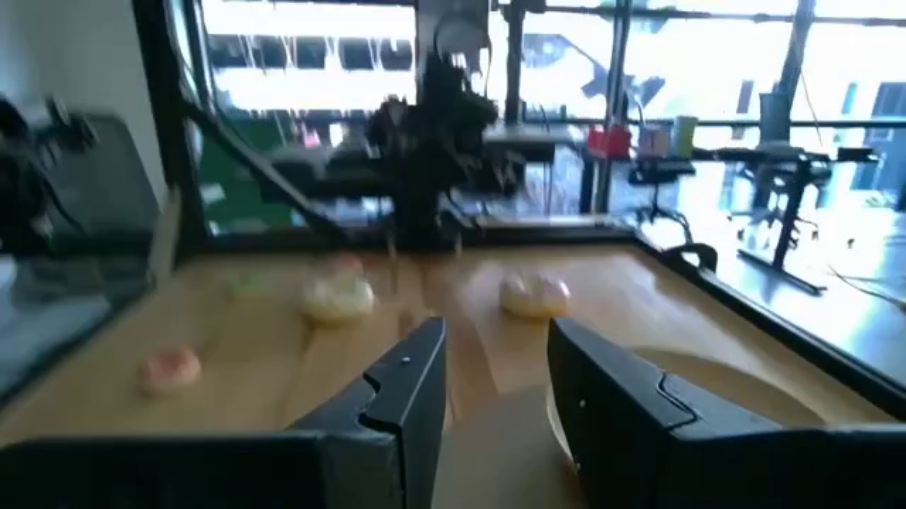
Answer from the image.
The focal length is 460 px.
range to the pale yellow donut at <532, 291>: 53.7 centimeters
the red-iced donut at <171, 369> target offset from the gripper tips: 25.8 centimeters to the left, 17.6 centimeters down, 24.0 centimeters forward
L/R offset from the jaws to the pale yellow donut at <532, 291>: 7.7 centimeters to the right
